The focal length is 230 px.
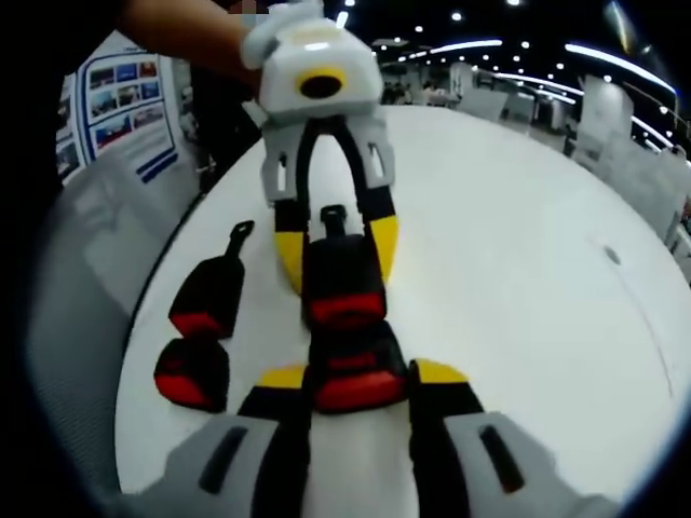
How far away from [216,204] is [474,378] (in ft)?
1.307

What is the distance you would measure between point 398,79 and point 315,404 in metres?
6.559

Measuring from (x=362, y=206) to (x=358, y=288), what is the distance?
0.196 feet

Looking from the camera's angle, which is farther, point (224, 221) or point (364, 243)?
point (224, 221)

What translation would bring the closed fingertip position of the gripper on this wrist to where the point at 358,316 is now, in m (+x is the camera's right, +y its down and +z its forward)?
(0.000, -0.032, 0.005)

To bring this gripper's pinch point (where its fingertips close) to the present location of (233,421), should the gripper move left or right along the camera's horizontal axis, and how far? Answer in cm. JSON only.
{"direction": "left", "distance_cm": 4.2}

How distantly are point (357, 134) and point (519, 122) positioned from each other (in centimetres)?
607.5

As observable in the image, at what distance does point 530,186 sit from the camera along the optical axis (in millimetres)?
302

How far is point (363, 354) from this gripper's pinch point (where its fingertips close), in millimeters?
28

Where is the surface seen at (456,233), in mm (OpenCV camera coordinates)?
(104, -32, 212)

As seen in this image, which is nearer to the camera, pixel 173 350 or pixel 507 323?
pixel 173 350

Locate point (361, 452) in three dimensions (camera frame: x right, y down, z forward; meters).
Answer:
(0.004, 0.098, 0.089)

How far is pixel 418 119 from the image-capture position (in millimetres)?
775

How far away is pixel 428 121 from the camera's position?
74.4 cm

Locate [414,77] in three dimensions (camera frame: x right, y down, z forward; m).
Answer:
(1.570, -4.828, 4.214)

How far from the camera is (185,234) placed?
263mm

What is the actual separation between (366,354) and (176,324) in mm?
136

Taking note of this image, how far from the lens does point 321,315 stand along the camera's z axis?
0.423 feet

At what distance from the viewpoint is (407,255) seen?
0.637 ft

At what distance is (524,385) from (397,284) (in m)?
0.121

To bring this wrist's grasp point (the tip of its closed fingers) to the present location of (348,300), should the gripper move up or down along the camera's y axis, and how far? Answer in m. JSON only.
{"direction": "up", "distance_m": 0.042}

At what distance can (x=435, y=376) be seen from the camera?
8.5 centimetres

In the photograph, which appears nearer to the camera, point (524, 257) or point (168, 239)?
point (524, 257)

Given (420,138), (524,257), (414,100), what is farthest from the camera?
(414,100)

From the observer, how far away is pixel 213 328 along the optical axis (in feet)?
0.429

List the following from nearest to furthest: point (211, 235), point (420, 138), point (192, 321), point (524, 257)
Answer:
point (192, 321)
point (524, 257)
point (211, 235)
point (420, 138)

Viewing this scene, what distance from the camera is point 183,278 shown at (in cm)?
19.6
